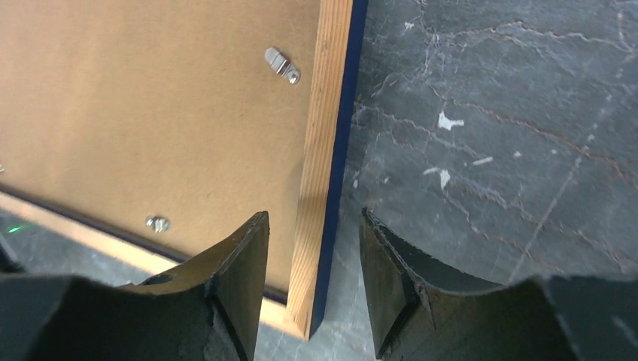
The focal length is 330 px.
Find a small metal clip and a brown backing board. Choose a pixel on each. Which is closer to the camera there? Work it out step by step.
Small metal clip: at (277, 60), depth: about 16.2 cm
Brown backing board: at (156, 124), depth: about 20.5 cm
Depths: 16.2 < 20.5
Closer to the camera: small metal clip
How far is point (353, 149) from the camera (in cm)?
16.3
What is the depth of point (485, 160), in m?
0.14
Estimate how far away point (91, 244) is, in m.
0.23
